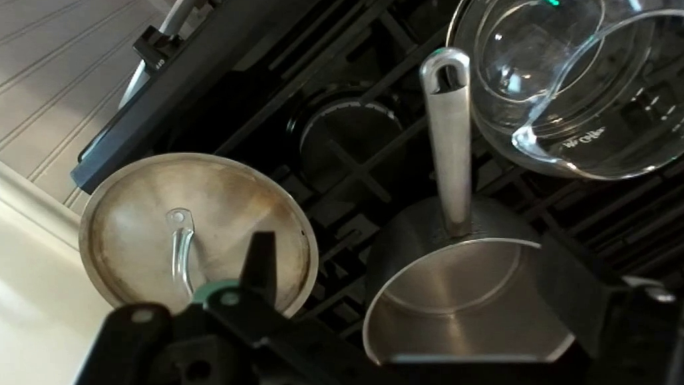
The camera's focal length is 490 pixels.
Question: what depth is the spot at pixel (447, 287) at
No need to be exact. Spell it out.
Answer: fifty-one centimetres

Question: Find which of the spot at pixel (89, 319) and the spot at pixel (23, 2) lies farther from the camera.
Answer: the spot at pixel (23, 2)

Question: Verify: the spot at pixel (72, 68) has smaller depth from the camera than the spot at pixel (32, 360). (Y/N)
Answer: N

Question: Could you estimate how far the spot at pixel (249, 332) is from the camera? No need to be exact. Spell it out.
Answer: ten centimetres

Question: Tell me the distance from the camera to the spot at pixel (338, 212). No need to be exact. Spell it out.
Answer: forty-eight centimetres

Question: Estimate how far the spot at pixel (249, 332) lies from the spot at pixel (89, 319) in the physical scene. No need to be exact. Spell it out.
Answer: forty-five centimetres

